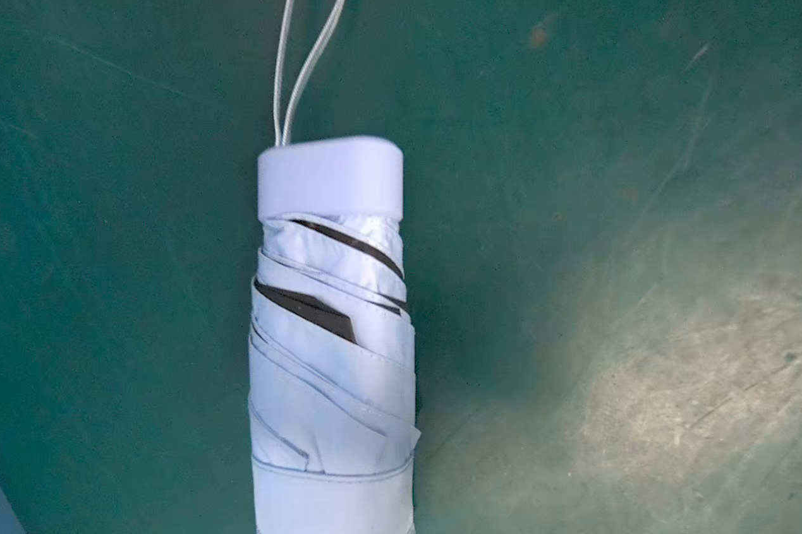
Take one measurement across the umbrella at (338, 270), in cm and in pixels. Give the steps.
True span ≈ 4.8 cm
Edges: (256, 272), (402, 269)
Span in the image = √((402 − 256)² + (272 − 269)²) = 146 px
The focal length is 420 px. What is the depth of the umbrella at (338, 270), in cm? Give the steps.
Distance = focal length × true span / span in the image = 420 × 4.8 / 146 = 13.8 cm
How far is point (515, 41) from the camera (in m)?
0.141
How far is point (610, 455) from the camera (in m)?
0.156
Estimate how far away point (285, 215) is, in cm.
13.7
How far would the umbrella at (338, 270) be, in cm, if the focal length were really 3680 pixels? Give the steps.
Distance = focal length × true span / span in the image = 3680 × 4.8 / 146 = 121.0 cm
